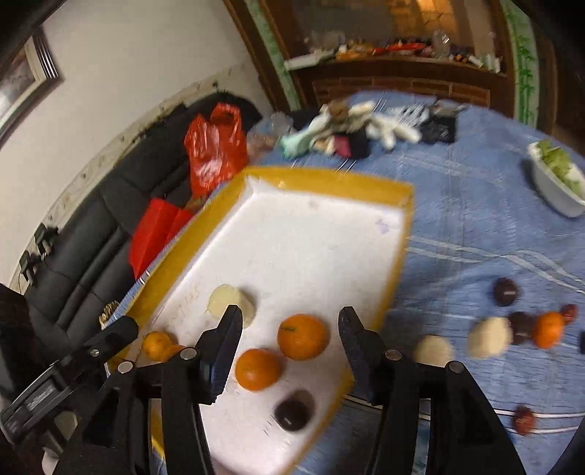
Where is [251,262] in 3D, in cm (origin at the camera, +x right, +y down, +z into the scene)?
(-4.1, 1.1, 24.2)

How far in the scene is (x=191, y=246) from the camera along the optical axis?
26.3 cm

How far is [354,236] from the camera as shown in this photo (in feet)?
0.722

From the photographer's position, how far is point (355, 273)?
0.640 ft

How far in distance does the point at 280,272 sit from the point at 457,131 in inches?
15.94

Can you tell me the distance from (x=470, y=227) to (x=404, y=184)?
88mm

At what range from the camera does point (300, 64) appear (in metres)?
0.902

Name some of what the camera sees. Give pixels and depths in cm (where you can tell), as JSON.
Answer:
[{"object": "orange", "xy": [302, 336], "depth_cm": 14.7}, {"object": "dark fruit", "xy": [293, 413], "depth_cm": 12.2}, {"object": "pale round fruit", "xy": [230, 301]}]

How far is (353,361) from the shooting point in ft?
0.272

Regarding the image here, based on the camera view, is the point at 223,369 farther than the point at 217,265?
No

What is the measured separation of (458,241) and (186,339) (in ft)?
0.966

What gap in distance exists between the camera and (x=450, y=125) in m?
0.249

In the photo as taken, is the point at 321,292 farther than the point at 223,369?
Yes

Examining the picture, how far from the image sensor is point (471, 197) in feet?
0.641

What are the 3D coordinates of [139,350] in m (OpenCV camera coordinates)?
(-0.184, 0.120, 0.212)

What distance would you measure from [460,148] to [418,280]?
26.2 cm

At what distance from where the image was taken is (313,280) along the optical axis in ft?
0.675

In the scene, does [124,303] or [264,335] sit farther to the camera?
[124,303]
